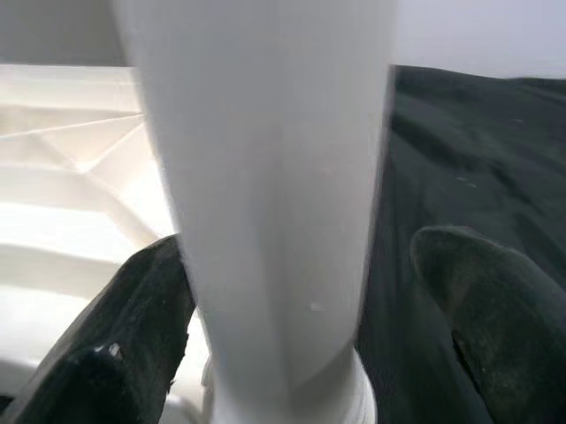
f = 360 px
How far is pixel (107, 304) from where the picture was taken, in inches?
2.4 inches
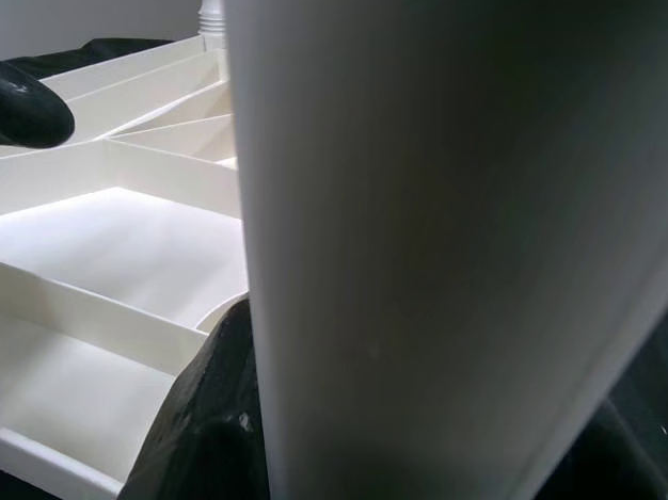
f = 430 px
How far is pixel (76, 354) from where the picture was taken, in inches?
7.3 inches
